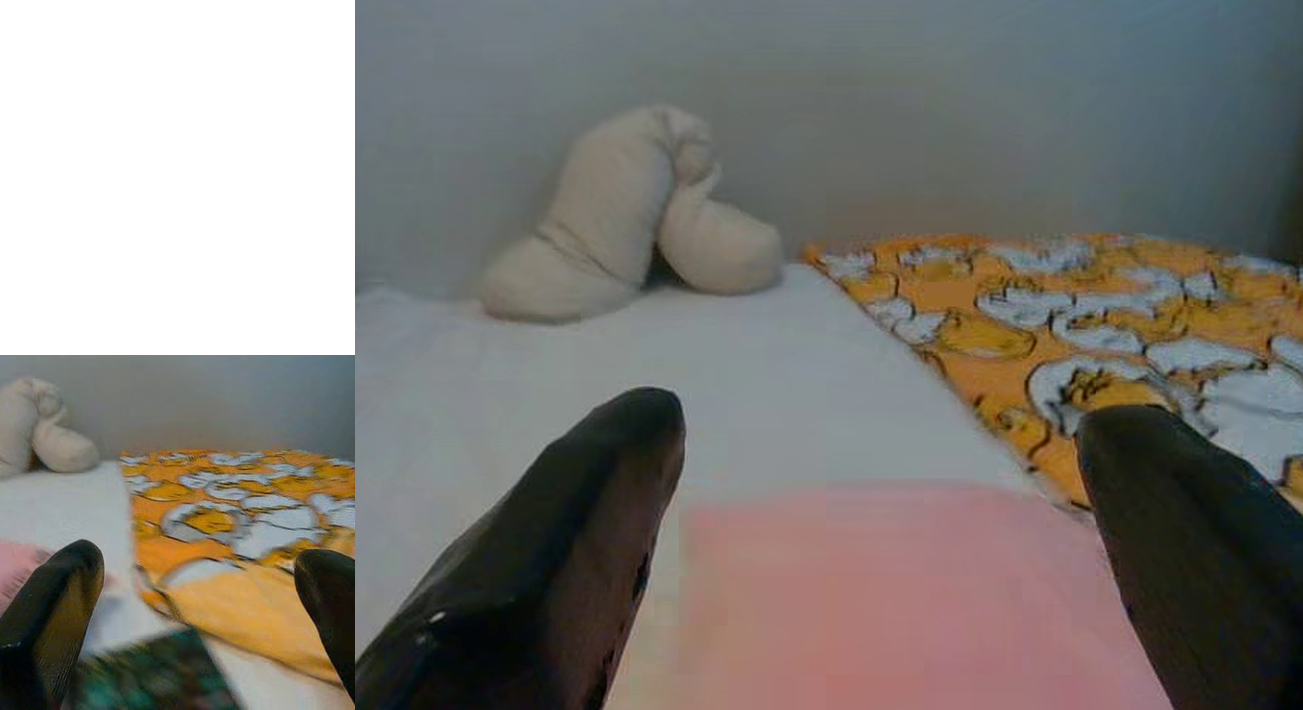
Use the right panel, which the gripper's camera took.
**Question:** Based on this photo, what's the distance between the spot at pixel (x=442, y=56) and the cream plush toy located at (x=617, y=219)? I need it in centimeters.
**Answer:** 36.2

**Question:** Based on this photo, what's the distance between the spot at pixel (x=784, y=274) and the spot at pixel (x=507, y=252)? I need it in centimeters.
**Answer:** 45.4

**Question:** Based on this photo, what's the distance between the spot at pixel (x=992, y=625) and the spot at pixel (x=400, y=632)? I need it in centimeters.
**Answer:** 24.2

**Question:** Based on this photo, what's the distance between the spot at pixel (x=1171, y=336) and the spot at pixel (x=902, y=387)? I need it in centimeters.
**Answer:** 40.0

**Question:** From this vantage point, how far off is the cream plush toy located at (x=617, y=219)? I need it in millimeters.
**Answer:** 976

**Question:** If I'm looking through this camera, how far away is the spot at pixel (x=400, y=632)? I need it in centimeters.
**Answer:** 5.6

